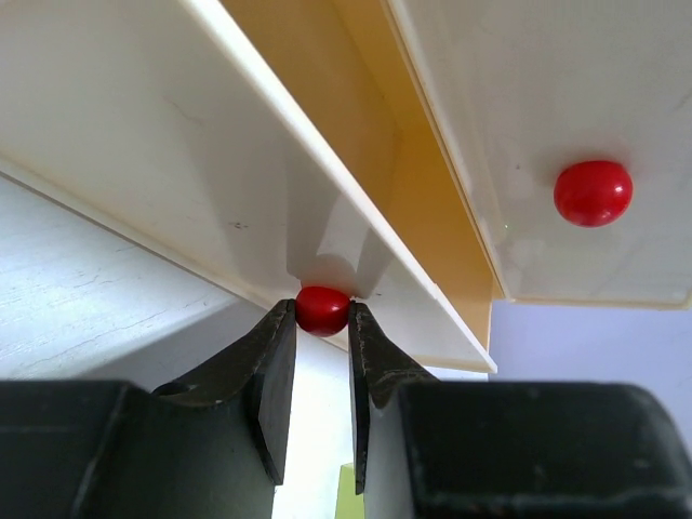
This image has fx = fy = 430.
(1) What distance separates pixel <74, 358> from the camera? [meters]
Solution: approx. 0.109 m
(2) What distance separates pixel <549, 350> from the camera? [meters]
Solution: approx. 0.638 m
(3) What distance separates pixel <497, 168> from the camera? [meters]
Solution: approx. 0.124 m
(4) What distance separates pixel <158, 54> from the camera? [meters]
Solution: approx. 0.053 m
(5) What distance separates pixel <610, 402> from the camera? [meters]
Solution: approx. 0.033 m
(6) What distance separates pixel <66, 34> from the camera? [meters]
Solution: approx. 0.053 m
